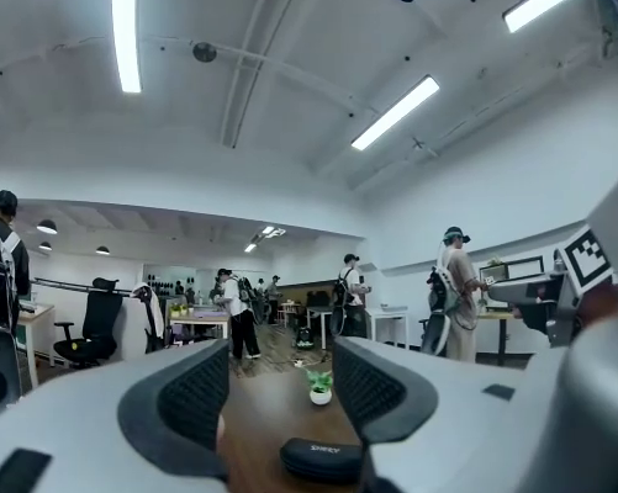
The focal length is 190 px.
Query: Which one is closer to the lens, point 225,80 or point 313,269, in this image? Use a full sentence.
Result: Checking point 225,80 against point 313,269, the one with less depth is point 225,80.
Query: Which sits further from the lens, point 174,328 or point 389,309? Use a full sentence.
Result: Of the two, point 389,309 and point 174,328, the farther is point 389,309.
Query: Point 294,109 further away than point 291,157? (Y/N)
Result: N
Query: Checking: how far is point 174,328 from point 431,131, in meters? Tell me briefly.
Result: Straight-line distance, point 174,328 to point 431,131: 4.41 m.
